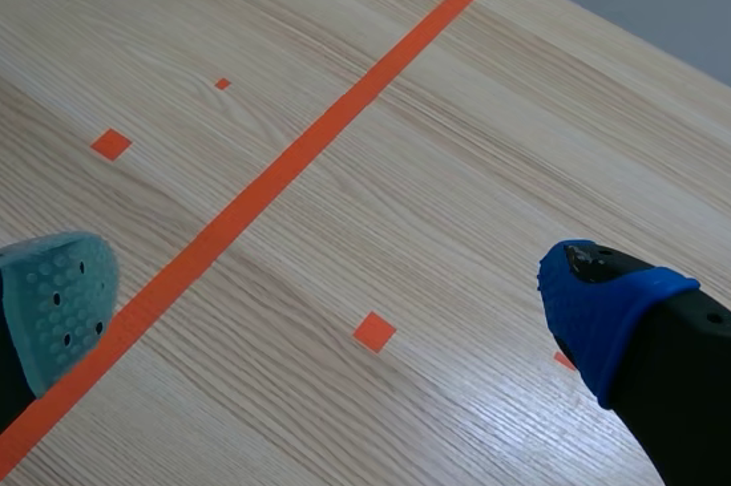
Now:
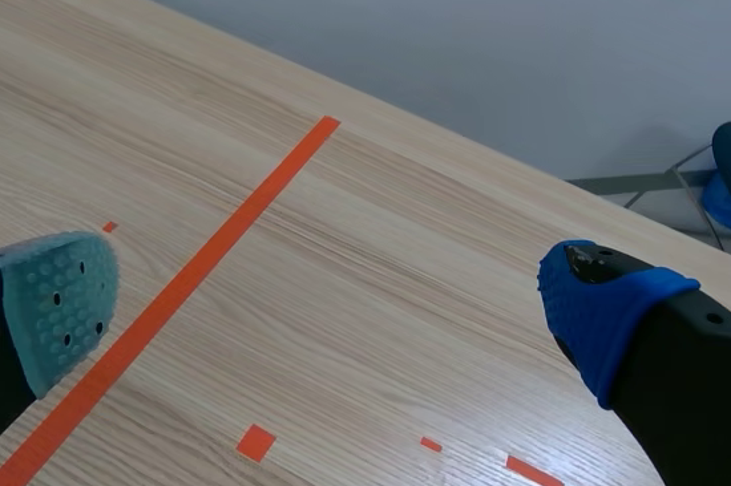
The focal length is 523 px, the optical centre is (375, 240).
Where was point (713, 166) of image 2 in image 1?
out of view
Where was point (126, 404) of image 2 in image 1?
[238, 272]
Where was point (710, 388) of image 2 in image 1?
on the gripper
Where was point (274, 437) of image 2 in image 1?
[394, 329]
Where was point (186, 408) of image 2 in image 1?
[301, 285]
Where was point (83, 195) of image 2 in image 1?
[194, 47]
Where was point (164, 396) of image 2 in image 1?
[277, 269]
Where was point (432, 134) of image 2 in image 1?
[580, 20]
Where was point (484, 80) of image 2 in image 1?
out of view
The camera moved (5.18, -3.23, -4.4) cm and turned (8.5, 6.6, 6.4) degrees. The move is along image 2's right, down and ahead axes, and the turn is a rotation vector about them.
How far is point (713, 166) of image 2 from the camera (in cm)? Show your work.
Match in image 1: out of view, so can't triangulate
Depth by eye ≈ 165.4 cm
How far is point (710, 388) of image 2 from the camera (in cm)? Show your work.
Match in image 1: it moves with the camera, so can't triangulate
Depth by eye ≈ 7.2 cm
